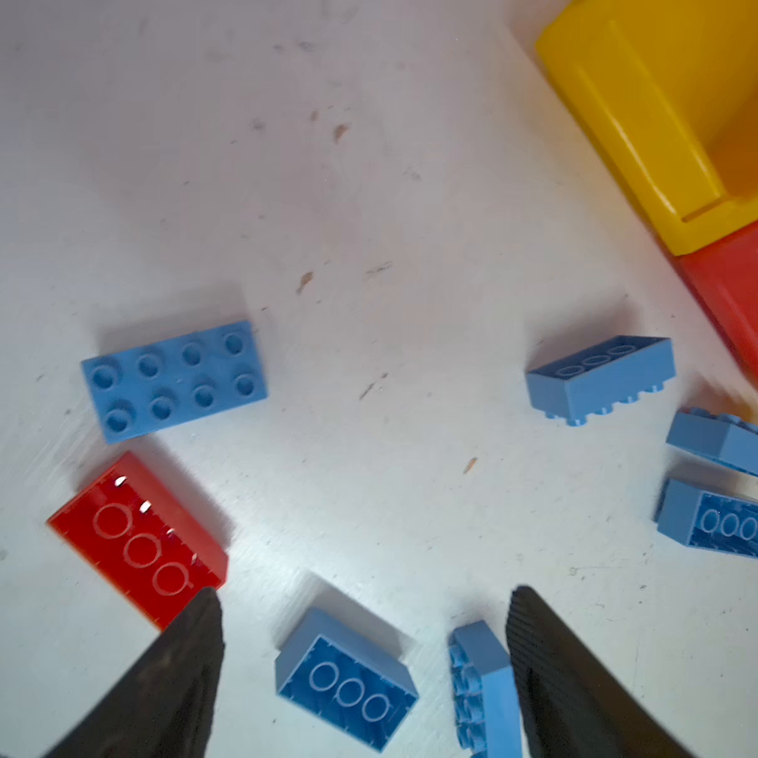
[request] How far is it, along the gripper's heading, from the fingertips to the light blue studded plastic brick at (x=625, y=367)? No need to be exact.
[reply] Roughly 12 cm
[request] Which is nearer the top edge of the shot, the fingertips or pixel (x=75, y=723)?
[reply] The fingertips
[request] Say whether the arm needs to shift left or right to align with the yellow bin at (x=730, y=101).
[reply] Right
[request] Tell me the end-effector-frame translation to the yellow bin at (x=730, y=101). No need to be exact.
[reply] 21 cm to the right; 11 cm up; 21 cm forward
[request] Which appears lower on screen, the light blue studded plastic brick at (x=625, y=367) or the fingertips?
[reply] The fingertips
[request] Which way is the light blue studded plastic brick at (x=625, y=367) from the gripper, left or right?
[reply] Right
